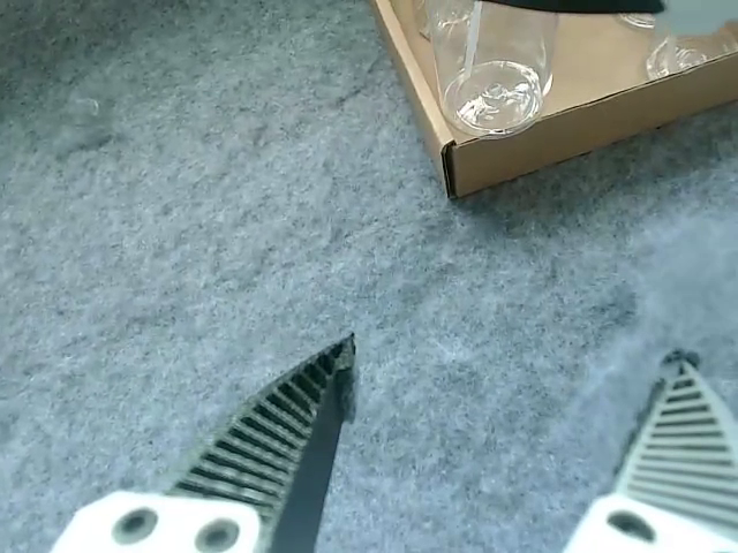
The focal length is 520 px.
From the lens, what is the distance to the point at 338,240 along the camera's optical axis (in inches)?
9.19

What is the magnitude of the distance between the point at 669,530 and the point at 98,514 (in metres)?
0.079

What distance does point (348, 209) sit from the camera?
23.9cm

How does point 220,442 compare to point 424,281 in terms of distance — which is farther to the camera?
point 424,281

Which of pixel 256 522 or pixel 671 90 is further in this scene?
pixel 671 90

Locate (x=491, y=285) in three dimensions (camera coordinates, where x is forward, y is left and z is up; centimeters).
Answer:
(21.2, -5.0, -0.4)

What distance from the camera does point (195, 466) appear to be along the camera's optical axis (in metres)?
0.089

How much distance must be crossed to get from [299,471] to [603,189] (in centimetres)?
18.1

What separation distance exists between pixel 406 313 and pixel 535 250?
59mm

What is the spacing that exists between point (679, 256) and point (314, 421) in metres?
0.168

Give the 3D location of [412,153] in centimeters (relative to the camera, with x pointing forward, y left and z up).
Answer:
(24.4, -2.0, 5.7)

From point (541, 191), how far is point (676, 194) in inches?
2.04

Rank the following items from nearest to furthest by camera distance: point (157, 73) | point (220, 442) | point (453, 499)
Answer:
point (220, 442), point (453, 499), point (157, 73)

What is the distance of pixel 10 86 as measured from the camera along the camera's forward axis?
320 millimetres

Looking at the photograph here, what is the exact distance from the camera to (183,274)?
243 mm

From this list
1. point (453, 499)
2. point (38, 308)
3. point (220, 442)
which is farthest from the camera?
point (38, 308)

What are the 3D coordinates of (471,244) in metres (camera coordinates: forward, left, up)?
(0.220, -0.043, 0.013)

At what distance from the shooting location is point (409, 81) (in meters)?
0.218

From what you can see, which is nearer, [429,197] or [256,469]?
[256,469]

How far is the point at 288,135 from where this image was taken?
262 mm

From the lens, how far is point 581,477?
179mm

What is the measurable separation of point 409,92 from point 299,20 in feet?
0.328

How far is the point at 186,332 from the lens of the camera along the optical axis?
231 mm
